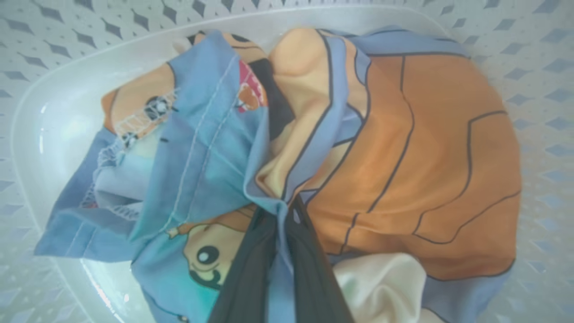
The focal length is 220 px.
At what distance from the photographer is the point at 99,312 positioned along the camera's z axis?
0.392 ft

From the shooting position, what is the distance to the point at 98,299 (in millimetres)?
120

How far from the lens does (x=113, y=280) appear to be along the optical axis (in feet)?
0.406

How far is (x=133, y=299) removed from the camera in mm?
126

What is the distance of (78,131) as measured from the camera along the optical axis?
10.4 cm

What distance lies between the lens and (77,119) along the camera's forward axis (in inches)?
4.00

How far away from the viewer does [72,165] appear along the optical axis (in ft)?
0.356
